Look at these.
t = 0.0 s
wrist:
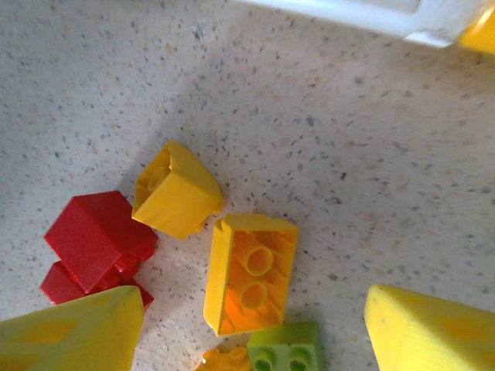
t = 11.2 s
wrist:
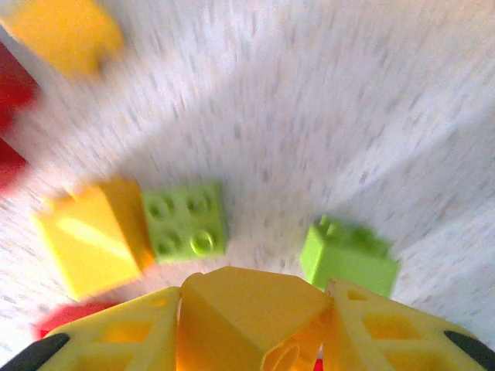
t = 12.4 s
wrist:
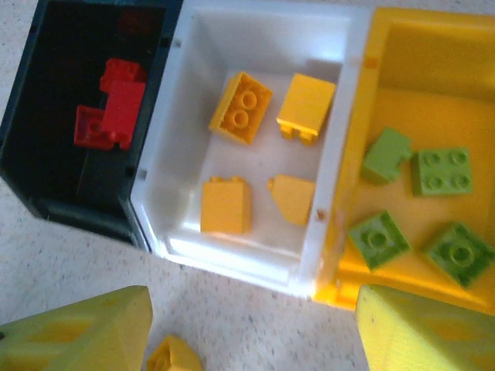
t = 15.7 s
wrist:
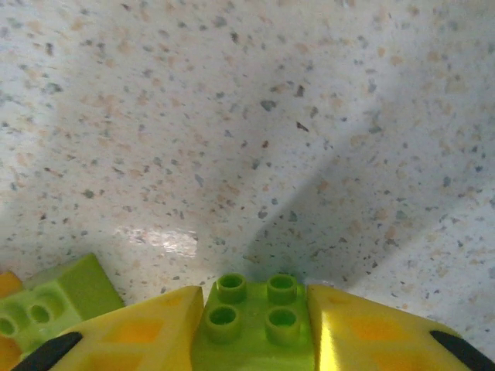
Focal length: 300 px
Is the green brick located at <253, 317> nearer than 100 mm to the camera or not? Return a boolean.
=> True
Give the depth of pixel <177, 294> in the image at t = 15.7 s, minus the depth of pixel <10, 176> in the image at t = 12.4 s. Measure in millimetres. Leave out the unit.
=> -145
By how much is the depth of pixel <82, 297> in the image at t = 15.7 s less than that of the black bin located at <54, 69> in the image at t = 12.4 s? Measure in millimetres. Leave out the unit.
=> 138
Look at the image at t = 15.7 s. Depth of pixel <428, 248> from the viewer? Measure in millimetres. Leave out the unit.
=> 95
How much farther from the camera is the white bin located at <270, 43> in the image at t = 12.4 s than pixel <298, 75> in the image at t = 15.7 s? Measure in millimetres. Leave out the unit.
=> 129
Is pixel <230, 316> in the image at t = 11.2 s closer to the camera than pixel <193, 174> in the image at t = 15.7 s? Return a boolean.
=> True
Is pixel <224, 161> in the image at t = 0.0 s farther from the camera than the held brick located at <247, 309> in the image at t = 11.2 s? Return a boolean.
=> True
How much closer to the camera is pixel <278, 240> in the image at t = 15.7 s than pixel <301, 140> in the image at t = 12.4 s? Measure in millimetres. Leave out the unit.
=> 143
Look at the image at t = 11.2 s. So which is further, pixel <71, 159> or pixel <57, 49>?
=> pixel <71, 159>
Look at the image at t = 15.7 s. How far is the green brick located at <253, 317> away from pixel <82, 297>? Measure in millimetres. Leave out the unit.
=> 61
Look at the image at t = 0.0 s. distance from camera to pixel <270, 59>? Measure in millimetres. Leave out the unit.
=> 142
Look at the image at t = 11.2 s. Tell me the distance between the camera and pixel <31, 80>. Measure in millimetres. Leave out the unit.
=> 140
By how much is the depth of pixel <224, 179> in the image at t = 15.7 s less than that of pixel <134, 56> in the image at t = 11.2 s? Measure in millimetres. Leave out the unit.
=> 41
